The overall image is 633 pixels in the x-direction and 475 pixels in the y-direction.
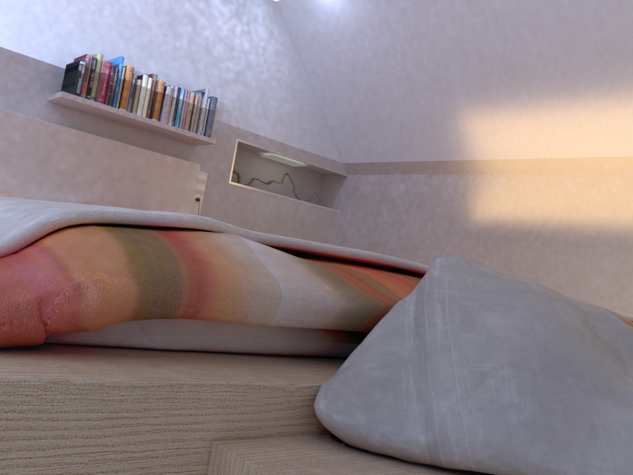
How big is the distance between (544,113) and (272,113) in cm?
179

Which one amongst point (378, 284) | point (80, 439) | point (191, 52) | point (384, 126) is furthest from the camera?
point (384, 126)

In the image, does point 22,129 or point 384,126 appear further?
point 384,126

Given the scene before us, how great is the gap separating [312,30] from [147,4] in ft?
3.54

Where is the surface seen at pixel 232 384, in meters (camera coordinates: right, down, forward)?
(-0.08, 0.14, 0.58)

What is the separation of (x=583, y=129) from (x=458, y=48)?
2.63 ft

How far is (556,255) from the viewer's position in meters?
3.43

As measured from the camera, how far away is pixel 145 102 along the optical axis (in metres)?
3.49

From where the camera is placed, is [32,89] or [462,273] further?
[32,89]

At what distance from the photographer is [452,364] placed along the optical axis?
649mm

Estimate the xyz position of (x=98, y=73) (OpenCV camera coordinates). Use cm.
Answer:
(-115, -87, 333)

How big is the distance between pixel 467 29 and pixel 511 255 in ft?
4.21

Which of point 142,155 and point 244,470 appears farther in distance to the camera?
point 142,155

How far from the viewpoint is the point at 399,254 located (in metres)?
4.27

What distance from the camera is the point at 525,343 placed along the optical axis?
67 cm

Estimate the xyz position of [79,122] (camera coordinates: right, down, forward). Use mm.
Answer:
(-1301, -631, 3458)

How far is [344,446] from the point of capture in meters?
0.63

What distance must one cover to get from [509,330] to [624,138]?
2.82 metres

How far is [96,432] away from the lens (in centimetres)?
50

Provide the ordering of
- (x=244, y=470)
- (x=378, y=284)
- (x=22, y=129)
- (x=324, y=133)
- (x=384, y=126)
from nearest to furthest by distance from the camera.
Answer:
(x=244, y=470), (x=378, y=284), (x=22, y=129), (x=384, y=126), (x=324, y=133)

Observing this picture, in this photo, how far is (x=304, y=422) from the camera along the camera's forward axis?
64cm

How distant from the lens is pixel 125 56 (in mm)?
3603

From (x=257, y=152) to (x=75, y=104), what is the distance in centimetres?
148
